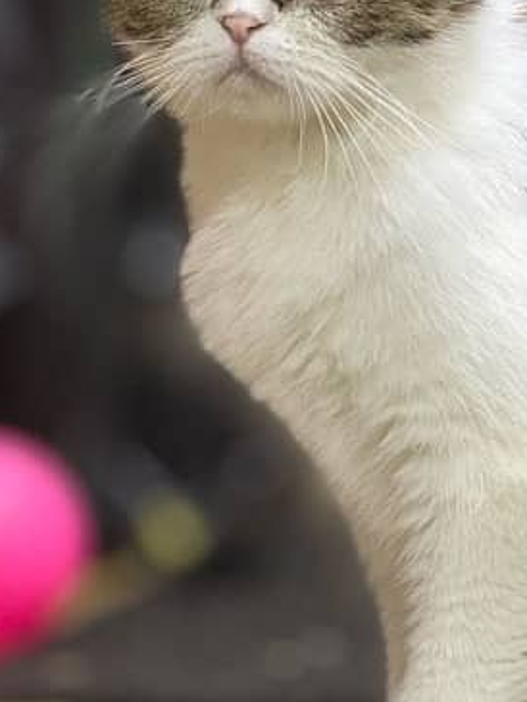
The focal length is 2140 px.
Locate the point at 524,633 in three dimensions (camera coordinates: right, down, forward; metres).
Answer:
(0.16, 0.17, 1.30)

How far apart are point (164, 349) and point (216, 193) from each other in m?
1.77

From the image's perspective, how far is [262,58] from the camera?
1.26 m

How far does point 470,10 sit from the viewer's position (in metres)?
1.32

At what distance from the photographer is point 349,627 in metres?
2.47

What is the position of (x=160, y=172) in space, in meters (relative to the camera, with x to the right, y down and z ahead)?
(-0.15, -0.26, 3.09)

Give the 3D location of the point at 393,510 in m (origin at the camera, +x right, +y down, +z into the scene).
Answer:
(0.08, 0.10, 1.35)

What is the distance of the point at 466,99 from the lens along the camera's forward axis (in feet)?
4.32

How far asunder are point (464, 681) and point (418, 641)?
4cm

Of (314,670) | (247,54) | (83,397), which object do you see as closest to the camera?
(247,54)

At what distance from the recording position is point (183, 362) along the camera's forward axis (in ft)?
10.3

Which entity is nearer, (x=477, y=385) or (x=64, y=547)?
(x=477, y=385)

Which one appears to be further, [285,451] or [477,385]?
[285,451]

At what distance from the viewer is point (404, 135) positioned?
1.30 meters

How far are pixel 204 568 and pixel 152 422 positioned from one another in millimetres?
278

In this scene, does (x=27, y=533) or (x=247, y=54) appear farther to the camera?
(x=27, y=533)

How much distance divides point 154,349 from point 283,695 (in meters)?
1.09

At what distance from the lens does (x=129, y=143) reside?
111 inches

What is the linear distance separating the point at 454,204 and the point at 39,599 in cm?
127

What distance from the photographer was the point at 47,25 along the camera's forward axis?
2.81 m

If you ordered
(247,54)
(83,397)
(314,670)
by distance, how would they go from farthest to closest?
(83,397), (314,670), (247,54)

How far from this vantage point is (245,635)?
2.46 metres

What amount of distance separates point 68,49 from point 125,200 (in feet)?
0.99
